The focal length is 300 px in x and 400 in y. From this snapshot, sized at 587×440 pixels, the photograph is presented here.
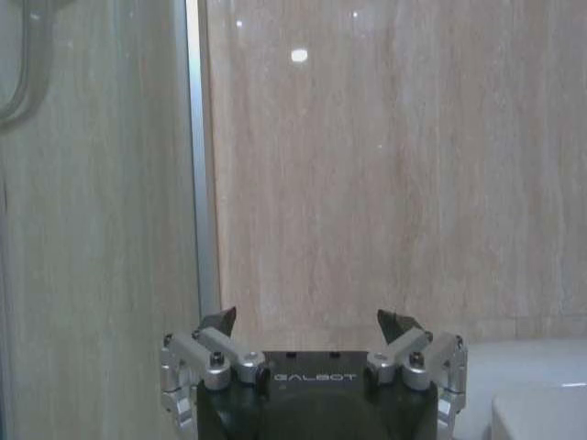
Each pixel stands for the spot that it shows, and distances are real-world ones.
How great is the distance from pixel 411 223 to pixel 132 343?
0.555m

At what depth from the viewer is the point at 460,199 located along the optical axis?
52.3 centimetres

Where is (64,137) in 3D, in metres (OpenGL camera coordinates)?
(-0.459, 0.137, -0.587)

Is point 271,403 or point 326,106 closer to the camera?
point 271,403

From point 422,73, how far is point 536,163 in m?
0.248

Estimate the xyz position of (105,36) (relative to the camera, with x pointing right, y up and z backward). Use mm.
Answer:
(-376, 287, -584)

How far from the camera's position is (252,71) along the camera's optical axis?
0.526 meters

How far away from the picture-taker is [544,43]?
0.535m

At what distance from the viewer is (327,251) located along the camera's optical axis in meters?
0.509

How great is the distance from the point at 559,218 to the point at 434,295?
0.851ft

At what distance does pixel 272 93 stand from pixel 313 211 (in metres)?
0.173

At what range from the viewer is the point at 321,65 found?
52.8cm

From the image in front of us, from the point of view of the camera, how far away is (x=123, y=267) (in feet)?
1.915

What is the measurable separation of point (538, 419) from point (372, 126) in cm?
37.7

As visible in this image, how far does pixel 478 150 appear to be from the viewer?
0.527 m

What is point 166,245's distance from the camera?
0.573m

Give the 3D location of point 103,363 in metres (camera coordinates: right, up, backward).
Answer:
(-0.380, -0.200, -0.585)

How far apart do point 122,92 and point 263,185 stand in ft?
1.075

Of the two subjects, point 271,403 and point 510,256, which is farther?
point 510,256

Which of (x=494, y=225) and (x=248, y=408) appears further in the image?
(x=494, y=225)

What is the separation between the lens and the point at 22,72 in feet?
1.935
